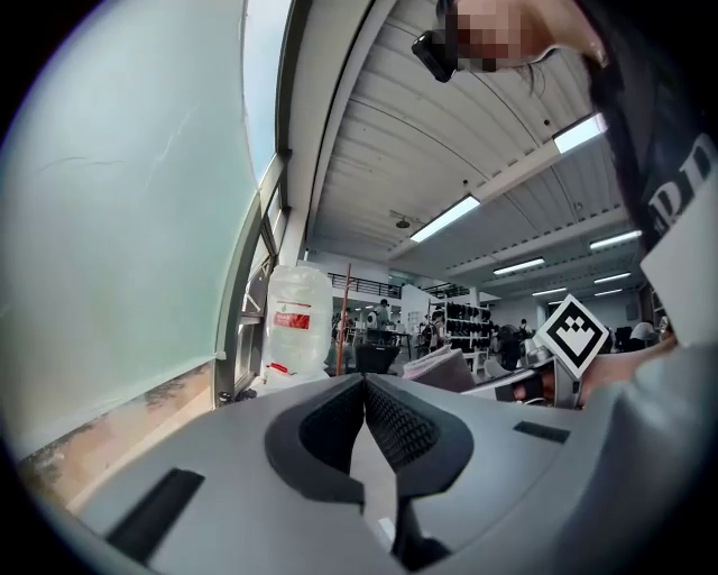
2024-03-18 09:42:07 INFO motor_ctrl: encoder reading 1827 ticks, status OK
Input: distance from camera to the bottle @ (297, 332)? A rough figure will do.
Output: 0.6 m.
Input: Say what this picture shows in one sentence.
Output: It shows a wide-angle gripper-camera view of a busy indoor workspace, with a large plastic jug by the windows and a person close by on the right.
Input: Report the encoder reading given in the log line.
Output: The encoder reading is 1827 ticks.
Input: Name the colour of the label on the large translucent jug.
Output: Red and white
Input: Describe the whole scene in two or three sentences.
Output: A fisheye view looks past black textured gripper fingers over a grey surface into a large room with a ribbed ceiling and long bright lights. A big translucent plastic jug with a red label stands near the windows on the left, and a person in dark clothing leans in on the right near a black-and-white square marker. Other people and shelving are visible in the background.
